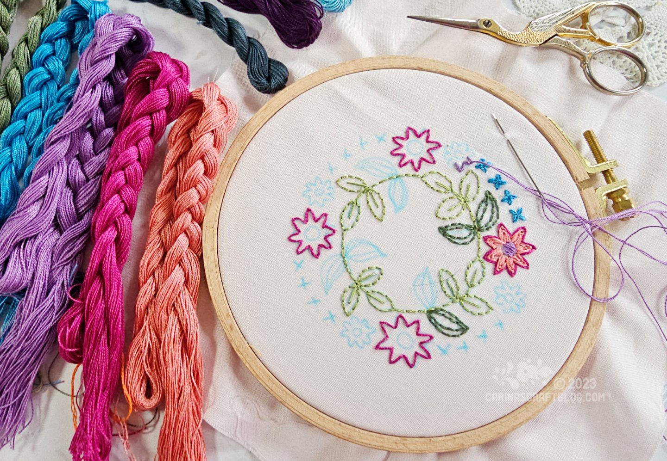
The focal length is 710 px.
At what distance from the camera does the pink embroidered flower at (403, 341) appear? Answer in a sentence.
The camera is separated from the pink embroidered flower at (403, 341) by 10.1 inches.
I'd like to know the distance between the brass hoop tightening screw at (610, 176) and the pink embroidered flower at (403, 341). Answer in a sentence.
The real-world distance between the brass hoop tightening screw at (610, 176) and the pink embroidered flower at (403, 341) is approximately 3.9 inches.
Depth check: is the point at (461, 42) in front of the wooden embroidery hoop ring at (327, 419) from the camera's point of view?
no
Depth to the brass hoop tightening screw at (610, 176), please. Answer in a sentence.
The brass hoop tightening screw at (610, 176) is at a depth of 10.5 inches.
depth of the scissors blade at (451, 22)
Answer in a sentence.
The distance between the lens and the scissors blade at (451, 22) is 11.3 inches.
